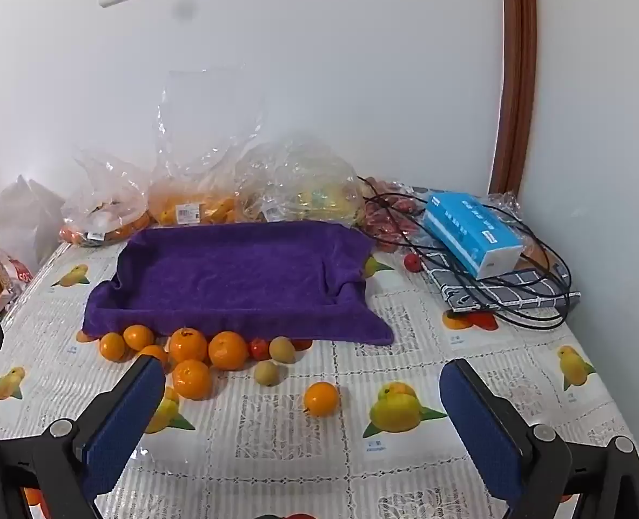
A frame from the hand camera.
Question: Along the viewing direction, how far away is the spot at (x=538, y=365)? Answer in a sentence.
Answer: Seen from the camera, the spot at (x=538, y=365) lies at a depth of 323 mm.

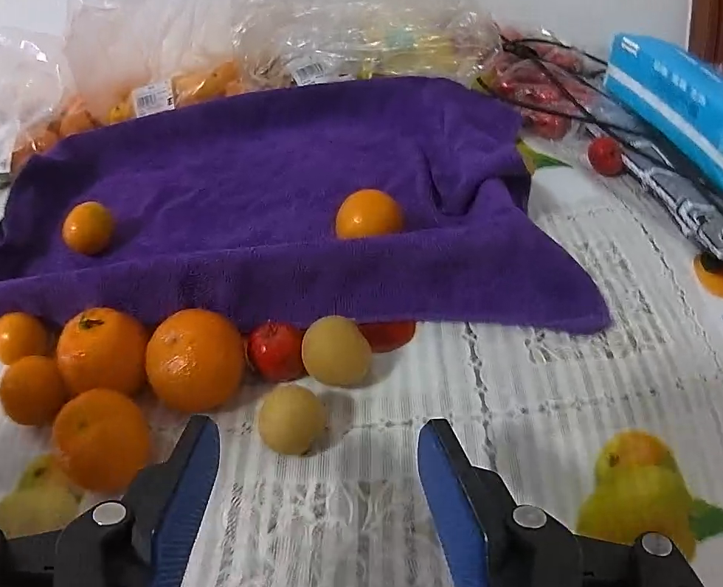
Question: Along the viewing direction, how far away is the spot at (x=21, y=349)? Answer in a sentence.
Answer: Seen from the camera, the spot at (x=21, y=349) lies at a depth of 185 mm.

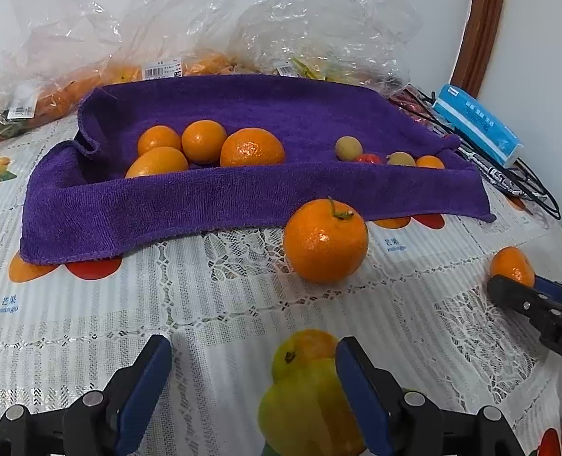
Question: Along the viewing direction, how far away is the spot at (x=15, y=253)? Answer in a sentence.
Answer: Seen from the camera, the spot at (x=15, y=253) lies at a depth of 126 mm.

